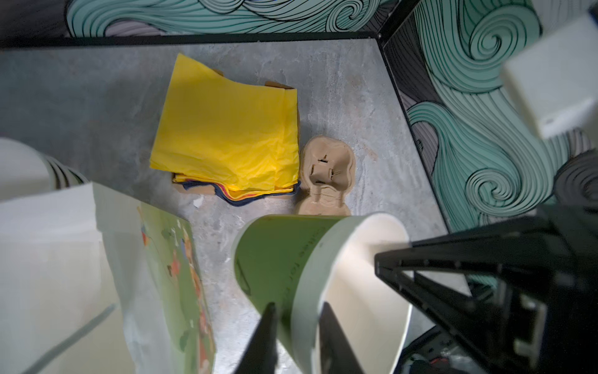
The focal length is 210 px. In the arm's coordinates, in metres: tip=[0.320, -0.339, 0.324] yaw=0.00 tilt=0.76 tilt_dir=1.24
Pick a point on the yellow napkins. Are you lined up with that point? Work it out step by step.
Yellow napkins: at (226, 130)
Spot straight below the gripper: (295, 309)
Gap right in the image ≈ -0.047 m
Gap up in the image ≈ 0.216 m
Image right, in the arm's axes = (cos(yaw), sin(yaw)) = (cos(0.00), sin(0.00)) = (1.000, 0.000)
Image up, in the arm's axes = (-sin(yaw), cos(yaw)) = (0.000, 1.000)
Move = gap right * image right + gap up * image up = -0.047 * (1.000, 0.000) + 0.216 * (0.000, 1.000) = (-0.047, 0.216) m
Goal = tip + move = (0.320, -0.339) + (-0.047, 0.216) = (0.273, -0.123) m
Distance to move = sqrt((-0.047)^2 + 0.216^2) = 0.221 m
Lined up (within 0.02 m)? 0.221 >= 0.02, so no
